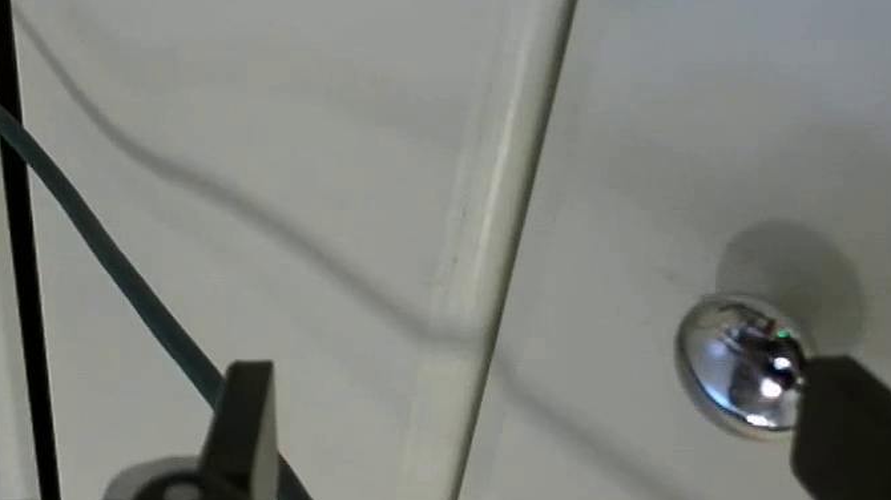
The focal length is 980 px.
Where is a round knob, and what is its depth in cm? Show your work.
Position in the image: (741, 347)
Edge pixels: (730, 429), (749, 296)
Size in pixels = sqrt((749 - 730)^2 + (429 - 296)^2) = 134 px
Actual size ≈ 2.8 cm
Distance = focal length * actual size / size in pixels = 980 * 2.8 / 134 = 20.5 cm
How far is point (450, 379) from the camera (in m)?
0.287
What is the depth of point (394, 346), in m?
0.299
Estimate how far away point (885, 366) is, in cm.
19.2
